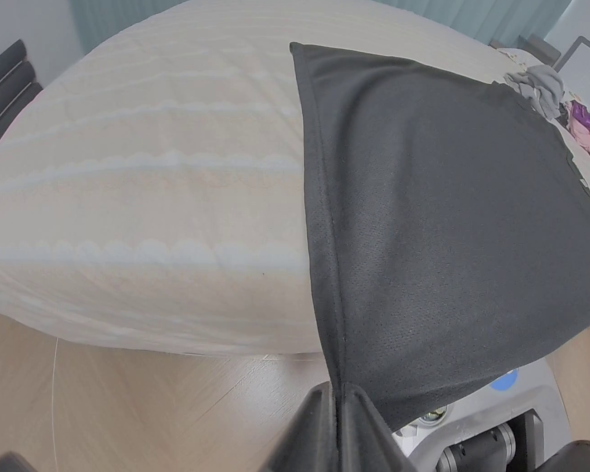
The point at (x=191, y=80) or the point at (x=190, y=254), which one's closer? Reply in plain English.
The point at (x=190, y=254) sits closer.

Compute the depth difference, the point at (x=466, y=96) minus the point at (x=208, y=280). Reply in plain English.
It's 12.8 centimetres deeper.

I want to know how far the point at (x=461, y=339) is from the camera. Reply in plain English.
The depth is 12.4 centimetres.

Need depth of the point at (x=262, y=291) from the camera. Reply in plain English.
The point at (x=262, y=291) sits about 15.6 centimetres away.

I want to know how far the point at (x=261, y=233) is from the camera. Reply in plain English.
Approximately 15.6 centimetres.

